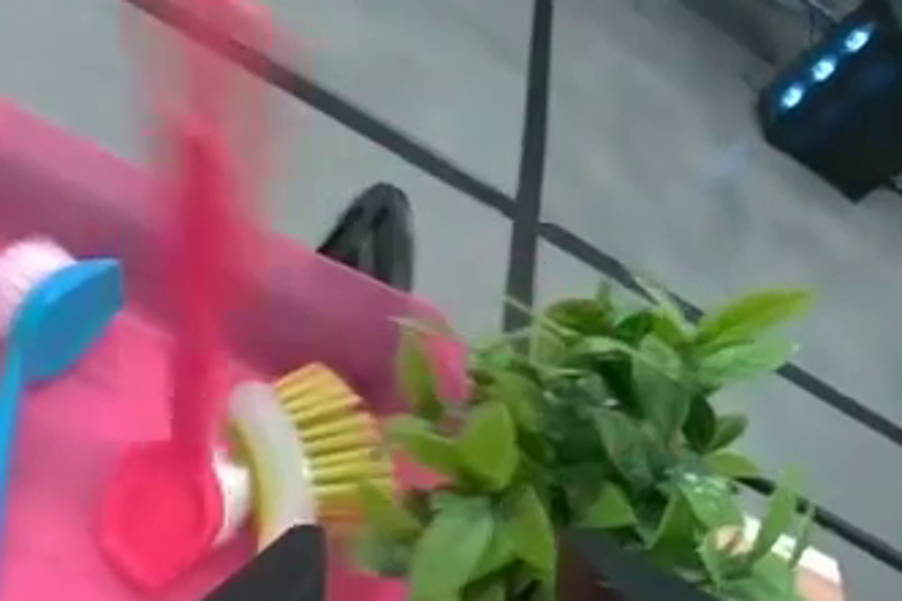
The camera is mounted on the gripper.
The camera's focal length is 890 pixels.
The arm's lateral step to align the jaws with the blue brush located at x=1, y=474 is 0.120 m left.
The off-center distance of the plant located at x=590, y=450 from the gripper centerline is 0.051 m right.
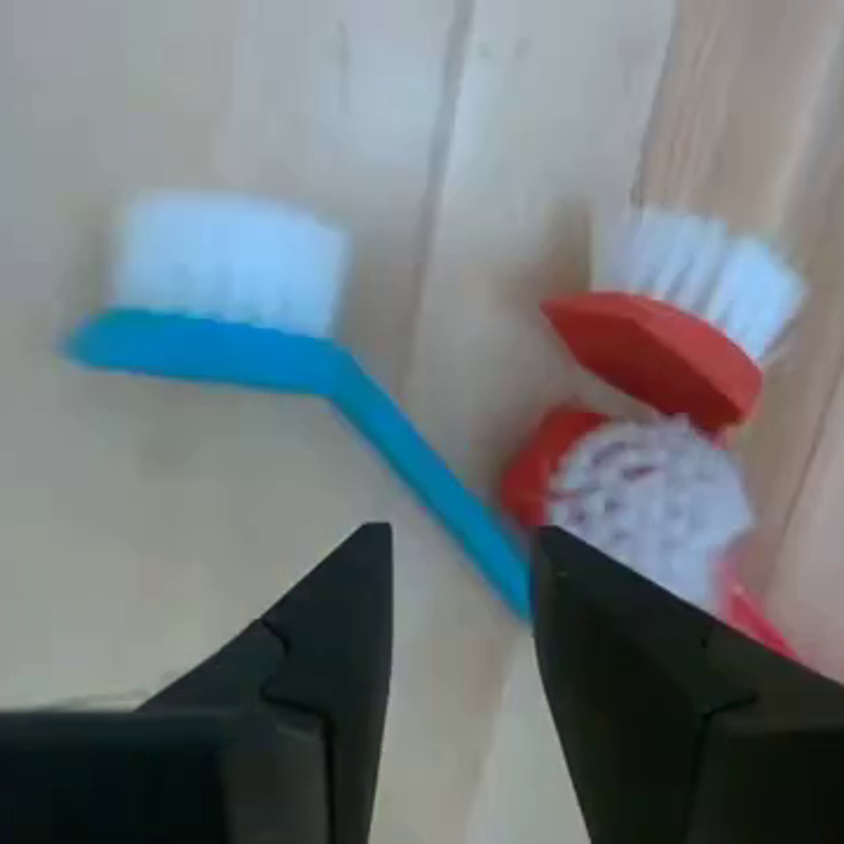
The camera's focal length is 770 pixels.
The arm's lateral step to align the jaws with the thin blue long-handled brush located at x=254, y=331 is 0.037 m left.
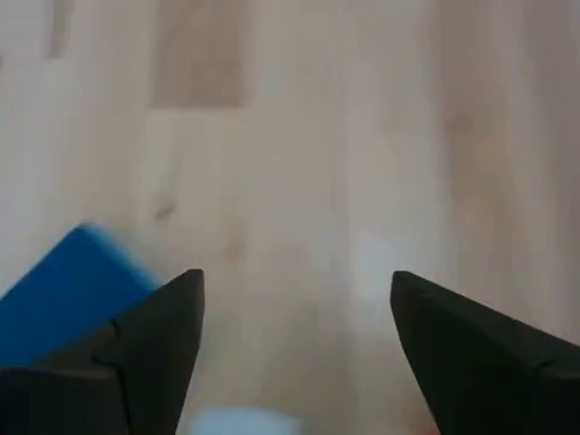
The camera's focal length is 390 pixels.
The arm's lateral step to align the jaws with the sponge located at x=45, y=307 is 0.099 m left.
